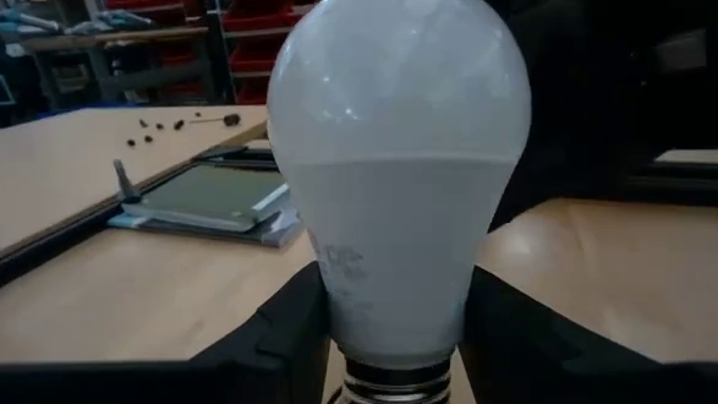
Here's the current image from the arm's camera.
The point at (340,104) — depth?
About 0.068 metres
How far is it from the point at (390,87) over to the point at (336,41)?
About 0.013 metres
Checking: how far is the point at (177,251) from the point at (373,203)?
About 0.355 metres
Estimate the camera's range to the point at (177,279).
About 0.333 metres
